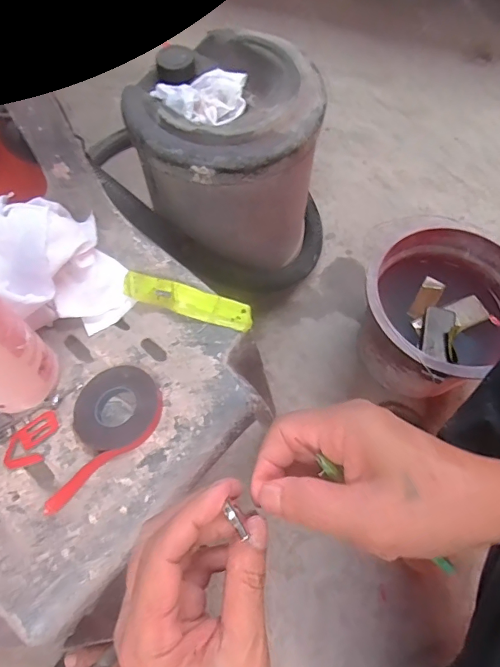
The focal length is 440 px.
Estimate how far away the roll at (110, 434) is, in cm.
41.1
